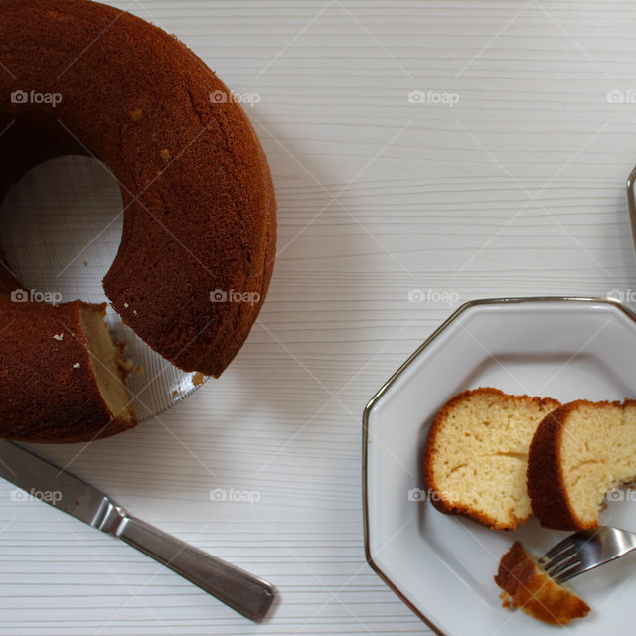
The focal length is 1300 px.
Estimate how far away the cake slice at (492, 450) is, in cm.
68.8
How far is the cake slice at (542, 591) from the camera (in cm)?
68.2
